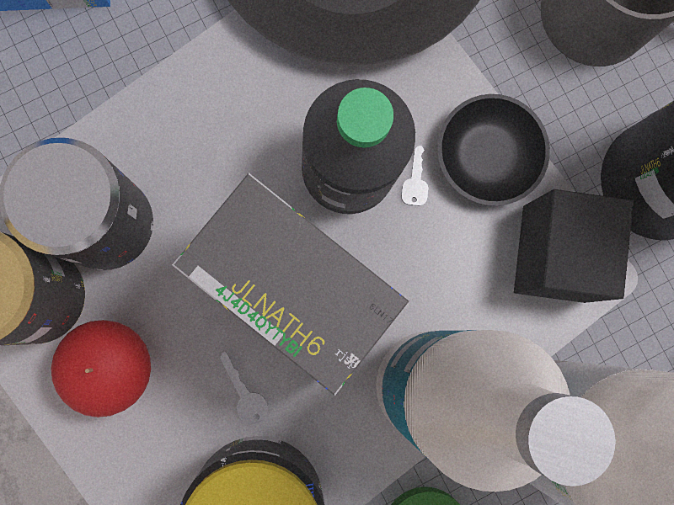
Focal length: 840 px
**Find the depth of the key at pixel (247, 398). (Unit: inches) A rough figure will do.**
23 in

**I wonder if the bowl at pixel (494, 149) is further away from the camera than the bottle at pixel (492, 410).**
yes

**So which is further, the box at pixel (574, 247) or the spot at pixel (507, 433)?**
the box at pixel (574, 247)

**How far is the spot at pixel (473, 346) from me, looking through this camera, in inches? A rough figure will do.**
15 in

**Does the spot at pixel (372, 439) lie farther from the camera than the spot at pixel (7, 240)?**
yes

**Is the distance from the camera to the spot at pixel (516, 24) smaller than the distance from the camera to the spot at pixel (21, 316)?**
no

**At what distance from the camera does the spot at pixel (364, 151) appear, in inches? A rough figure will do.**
19 in

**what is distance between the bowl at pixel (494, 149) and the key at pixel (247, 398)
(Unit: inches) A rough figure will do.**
10 in

